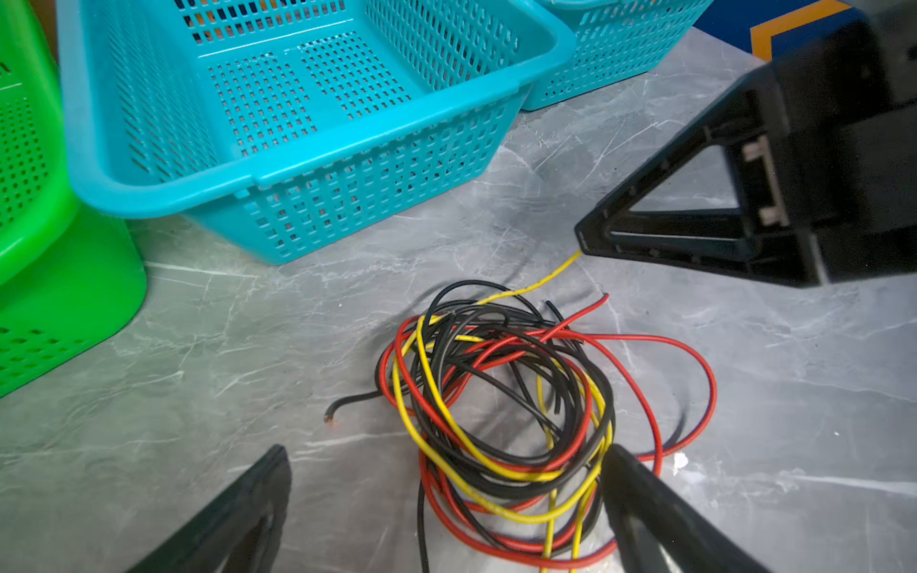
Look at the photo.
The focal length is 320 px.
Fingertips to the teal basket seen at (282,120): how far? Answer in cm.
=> 32.2 centimetres
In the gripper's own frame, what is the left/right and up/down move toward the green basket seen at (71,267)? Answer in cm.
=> left by 18.3 centimetres, then up by 2.4 centimetres
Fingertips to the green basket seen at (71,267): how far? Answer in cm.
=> 20.0 centimetres
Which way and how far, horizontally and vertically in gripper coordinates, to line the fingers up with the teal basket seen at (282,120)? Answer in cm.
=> left by 15.6 centimetres, then up by 7.8 centimetres
